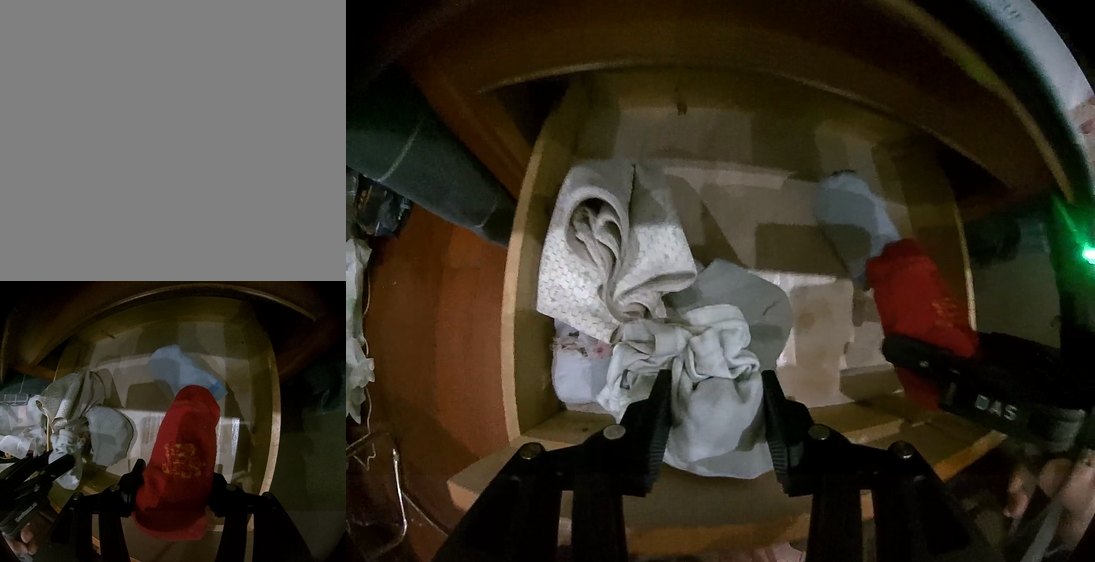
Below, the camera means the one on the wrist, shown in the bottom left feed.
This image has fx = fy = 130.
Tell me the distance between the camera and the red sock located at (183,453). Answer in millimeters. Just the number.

84

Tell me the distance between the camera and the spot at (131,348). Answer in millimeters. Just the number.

207

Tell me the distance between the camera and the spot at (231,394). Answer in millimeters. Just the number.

167

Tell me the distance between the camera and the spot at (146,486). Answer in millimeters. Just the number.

78

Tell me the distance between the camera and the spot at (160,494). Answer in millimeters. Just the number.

72

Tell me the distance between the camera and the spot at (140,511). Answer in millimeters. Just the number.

69

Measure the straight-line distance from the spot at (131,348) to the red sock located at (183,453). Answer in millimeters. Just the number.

221

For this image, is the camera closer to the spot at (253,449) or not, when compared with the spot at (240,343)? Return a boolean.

true

